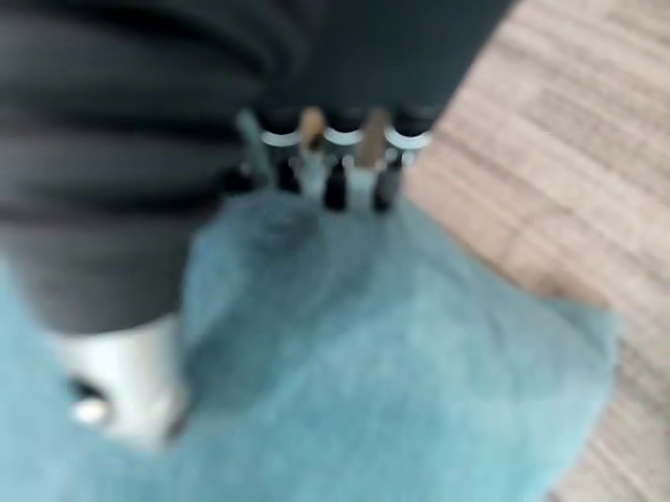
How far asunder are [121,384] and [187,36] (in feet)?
0.231

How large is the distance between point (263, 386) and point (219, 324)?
0.026 meters

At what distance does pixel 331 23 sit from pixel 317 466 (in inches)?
4.51

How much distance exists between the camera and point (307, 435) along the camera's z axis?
105 millimetres

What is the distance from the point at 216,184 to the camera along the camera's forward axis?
2.39 inches

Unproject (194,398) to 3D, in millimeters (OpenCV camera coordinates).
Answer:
(-39, 41, 104)

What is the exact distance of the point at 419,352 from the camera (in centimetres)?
12.3

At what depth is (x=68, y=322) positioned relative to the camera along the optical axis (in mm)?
65

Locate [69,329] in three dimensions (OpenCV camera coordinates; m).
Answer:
(-0.050, 0.013, 0.067)

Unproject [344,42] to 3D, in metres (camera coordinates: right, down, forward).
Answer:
(0.005, -0.046, 0.068)

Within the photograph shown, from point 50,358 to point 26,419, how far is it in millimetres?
18

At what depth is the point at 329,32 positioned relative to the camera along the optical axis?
0.215 ft

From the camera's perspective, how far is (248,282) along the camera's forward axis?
12.3cm

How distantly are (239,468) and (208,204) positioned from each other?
79 mm

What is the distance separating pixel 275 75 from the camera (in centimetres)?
6.0

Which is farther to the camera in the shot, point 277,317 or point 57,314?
point 277,317

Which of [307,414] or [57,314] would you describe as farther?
[307,414]

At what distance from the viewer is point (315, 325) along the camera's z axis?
120mm

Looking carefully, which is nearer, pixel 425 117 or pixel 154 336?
pixel 154 336

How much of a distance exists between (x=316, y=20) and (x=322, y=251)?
0.081 m

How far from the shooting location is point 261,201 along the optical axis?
136 mm
